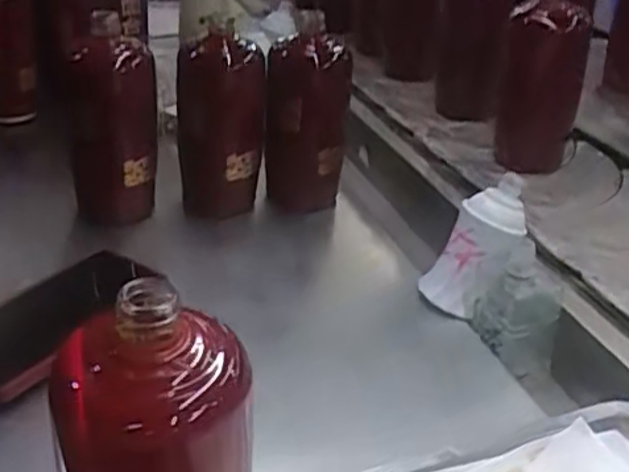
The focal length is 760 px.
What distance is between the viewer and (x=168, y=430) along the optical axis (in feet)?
0.96

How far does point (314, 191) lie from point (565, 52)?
0.30 meters

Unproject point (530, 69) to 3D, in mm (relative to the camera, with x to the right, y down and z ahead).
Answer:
(227, -175, 800)

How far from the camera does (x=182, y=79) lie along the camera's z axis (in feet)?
2.55

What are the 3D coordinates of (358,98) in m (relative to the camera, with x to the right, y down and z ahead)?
(0.056, -0.179, 0.986)

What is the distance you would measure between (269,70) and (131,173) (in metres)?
0.18

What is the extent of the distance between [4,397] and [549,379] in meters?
0.41

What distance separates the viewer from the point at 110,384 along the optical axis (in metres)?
0.30

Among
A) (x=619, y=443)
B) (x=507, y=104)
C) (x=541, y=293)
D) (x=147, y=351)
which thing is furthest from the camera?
(x=507, y=104)

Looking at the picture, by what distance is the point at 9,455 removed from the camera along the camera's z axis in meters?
0.47

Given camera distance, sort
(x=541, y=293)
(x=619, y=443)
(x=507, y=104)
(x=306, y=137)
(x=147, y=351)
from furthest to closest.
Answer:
(x=507, y=104), (x=306, y=137), (x=541, y=293), (x=619, y=443), (x=147, y=351)

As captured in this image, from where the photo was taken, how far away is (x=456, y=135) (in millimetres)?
917

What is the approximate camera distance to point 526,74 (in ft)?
2.64

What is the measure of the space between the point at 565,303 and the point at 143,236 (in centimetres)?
39.1

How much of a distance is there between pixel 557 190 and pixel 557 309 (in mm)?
240

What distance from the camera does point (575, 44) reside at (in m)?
0.79

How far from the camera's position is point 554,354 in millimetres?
598

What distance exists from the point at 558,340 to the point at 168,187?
0.41 meters

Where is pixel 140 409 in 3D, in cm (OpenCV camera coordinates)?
(-6.6, 6.5, 28.6)

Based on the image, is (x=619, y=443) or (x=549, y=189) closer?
(x=619, y=443)

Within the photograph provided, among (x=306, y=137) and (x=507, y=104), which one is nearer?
(x=306, y=137)

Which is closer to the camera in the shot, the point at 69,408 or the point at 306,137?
the point at 69,408

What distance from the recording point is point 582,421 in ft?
1.58
